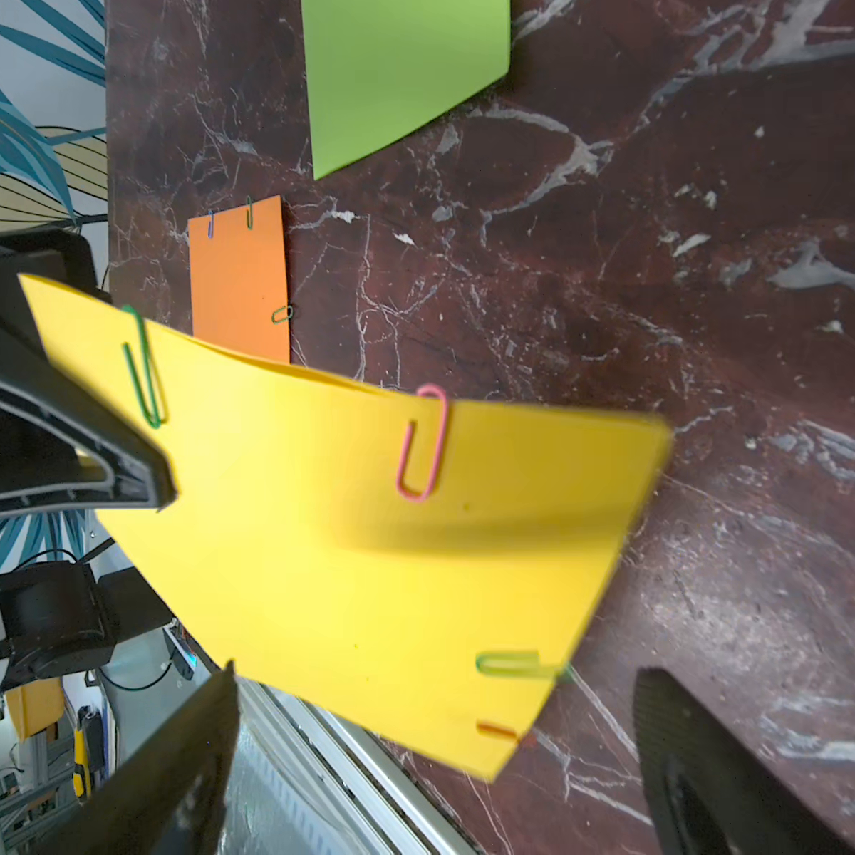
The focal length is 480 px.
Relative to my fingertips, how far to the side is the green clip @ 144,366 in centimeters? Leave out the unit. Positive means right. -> -6.7
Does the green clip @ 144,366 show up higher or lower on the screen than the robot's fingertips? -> higher
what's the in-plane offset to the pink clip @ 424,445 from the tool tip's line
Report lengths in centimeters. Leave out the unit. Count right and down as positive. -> -0.3, -4.1
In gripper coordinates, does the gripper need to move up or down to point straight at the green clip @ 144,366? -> up
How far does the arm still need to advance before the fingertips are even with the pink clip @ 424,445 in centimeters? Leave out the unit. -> 2.2
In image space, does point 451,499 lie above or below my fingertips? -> above
